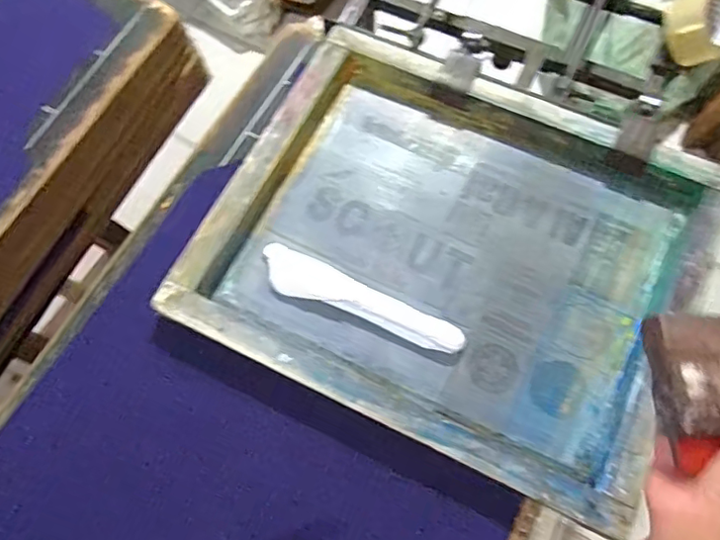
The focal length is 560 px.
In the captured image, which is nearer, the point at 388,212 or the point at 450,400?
the point at 450,400

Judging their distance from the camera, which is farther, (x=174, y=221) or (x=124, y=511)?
(x=174, y=221)

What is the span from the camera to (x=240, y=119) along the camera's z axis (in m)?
0.817

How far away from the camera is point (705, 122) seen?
1.598 m

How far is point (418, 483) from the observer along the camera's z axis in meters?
0.645

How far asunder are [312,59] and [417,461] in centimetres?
55.8

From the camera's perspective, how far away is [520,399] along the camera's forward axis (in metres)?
0.658

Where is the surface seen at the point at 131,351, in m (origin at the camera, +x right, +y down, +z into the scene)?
(-0.284, 0.101, 0.693)

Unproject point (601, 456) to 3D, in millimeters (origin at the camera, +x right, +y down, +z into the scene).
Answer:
(272, 210, 628)

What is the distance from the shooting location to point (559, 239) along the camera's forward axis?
725 mm

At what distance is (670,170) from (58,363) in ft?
2.625

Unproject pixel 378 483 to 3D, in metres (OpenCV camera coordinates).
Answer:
(0.021, 0.249, 0.651)

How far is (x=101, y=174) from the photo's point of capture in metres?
0.748

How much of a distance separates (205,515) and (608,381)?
499 millimetres

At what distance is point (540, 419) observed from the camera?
0.651 metres

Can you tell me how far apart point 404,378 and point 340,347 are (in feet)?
0.277

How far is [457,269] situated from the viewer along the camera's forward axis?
0.711 m

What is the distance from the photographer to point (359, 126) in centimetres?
80.0

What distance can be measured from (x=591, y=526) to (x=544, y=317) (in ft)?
0.769

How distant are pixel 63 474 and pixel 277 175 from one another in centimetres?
44.9

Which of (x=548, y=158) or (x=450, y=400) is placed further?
(x=548, y=158)
